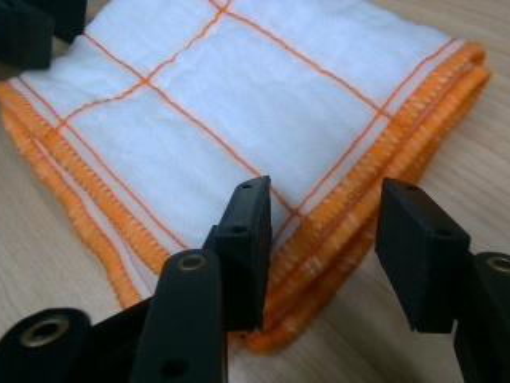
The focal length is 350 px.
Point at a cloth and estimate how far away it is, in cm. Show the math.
Position in the image: (203, 94)
Endpoints: (91, 247), (411, 22)
Apparent size = √((411 − 91)² + (247 − 22)²) = 391 px
Physical size ≈ 13.7 cm
Depth = focal length × physical size / apparent size = 350 × 13.7 / 391 = 12.3 cm
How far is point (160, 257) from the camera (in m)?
0.09
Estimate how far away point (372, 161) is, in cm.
11.1
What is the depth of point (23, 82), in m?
0.14
